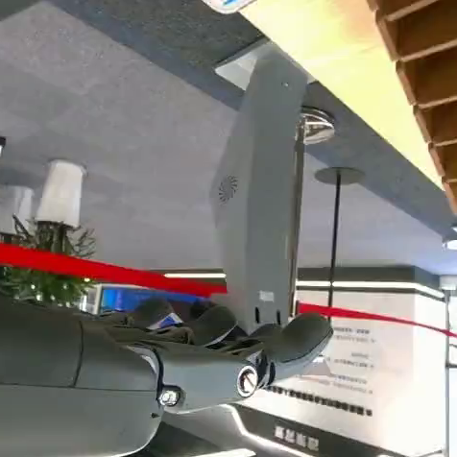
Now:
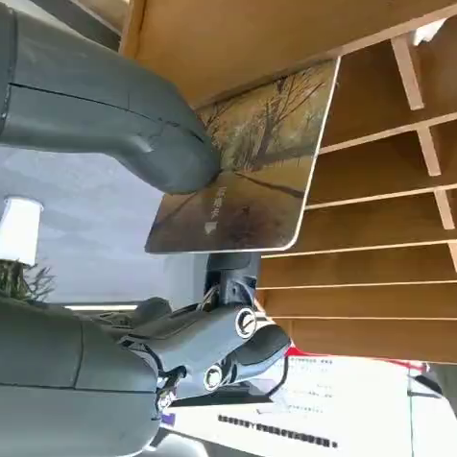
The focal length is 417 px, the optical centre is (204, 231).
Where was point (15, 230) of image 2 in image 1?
[59, 194]
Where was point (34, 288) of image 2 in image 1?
[78, 249]
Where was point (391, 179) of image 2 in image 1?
out of view
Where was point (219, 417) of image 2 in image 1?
hidden
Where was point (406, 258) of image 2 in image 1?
out of view
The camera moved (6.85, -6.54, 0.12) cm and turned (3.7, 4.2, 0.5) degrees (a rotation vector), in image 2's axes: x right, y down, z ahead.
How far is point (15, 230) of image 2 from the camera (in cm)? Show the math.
Match in image 1: (59, 194)
Lens distortion: small
Without the rotation = (59, 194) rotated by (-3.7, -4.2, -0.5) degrees = (24, 222)
Shift in x = 24 - 15 = 9 px, too small to triangulate
Depth by eye ≈ 277.6 cm
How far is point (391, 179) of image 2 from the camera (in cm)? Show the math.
Match in image 1: out of view, so can't triangulate
Depth by eye ≈ 14.5 cm
